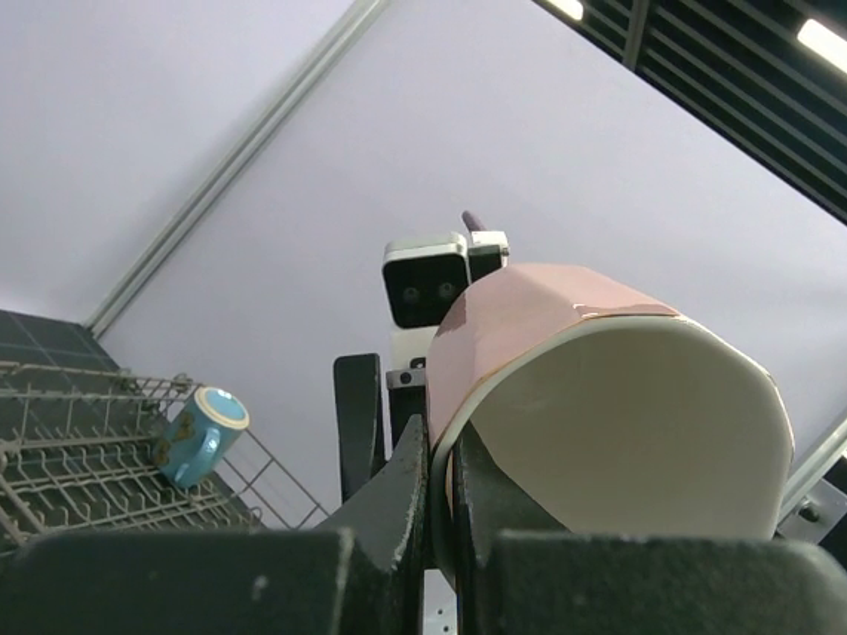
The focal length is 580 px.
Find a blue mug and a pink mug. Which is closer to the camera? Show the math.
Blue mug: at (211, 422), depth ≈ 75.8 cm
Pink mug: at (626, 419), depth ≈ 17.3 cm
Depths: 17.3 < 75.8
Closer to the camera: pink mug
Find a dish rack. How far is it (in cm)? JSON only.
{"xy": [67, 436], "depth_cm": 70.1}
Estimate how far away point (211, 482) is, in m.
0.87
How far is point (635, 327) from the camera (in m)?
0.12
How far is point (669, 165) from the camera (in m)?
0.88
